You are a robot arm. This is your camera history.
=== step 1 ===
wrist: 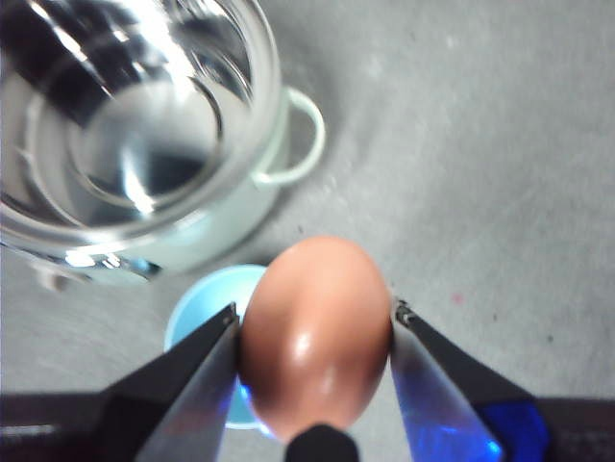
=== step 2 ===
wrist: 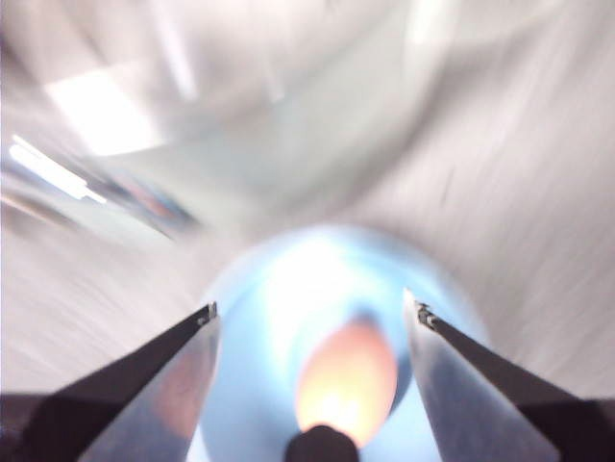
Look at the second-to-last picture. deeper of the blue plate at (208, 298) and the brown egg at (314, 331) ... the blue plate
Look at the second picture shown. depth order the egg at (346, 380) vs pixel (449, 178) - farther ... pixel (449, 178)
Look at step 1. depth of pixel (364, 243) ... 16 inches
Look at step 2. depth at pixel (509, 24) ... 9 inches
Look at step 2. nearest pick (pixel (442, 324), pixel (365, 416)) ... pixel (442, 324)
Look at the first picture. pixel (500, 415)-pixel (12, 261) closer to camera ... pixel (500, 415)
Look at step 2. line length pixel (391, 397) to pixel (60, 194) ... 6 inches
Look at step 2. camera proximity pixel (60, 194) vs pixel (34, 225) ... pixel (60, 194)
